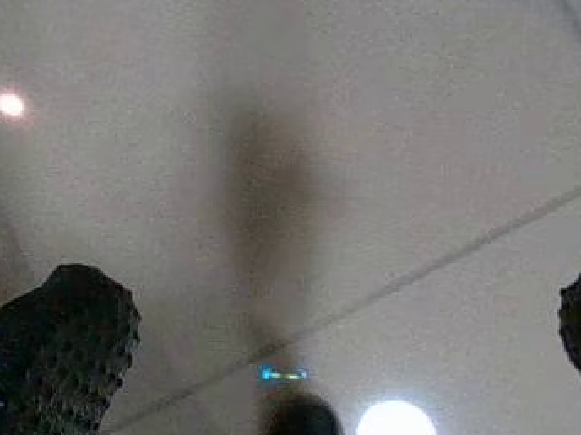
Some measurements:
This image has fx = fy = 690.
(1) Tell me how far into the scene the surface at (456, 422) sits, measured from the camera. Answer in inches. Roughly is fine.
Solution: 24 in.
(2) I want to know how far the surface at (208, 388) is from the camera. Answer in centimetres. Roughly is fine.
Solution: 62 cm.
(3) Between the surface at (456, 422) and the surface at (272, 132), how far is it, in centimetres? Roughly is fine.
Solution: 32 cm.
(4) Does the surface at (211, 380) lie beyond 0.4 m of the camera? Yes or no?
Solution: Yes.
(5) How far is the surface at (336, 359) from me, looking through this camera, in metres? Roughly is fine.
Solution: 0.62 m.
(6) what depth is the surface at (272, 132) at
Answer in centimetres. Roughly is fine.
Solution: 66 cm.
